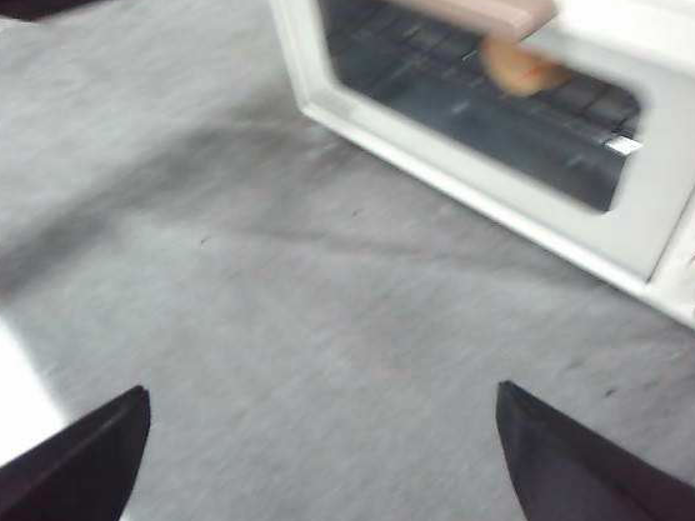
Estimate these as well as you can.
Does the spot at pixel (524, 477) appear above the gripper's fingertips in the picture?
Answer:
No
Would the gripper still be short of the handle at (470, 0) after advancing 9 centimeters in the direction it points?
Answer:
Yes
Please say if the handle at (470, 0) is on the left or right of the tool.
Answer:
Right
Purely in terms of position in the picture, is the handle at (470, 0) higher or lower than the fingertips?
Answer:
Higher
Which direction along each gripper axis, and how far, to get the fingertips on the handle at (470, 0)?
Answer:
Right: 6.5 centimeters, up: 9.1 centimeters, forward: 17.2 centimeters
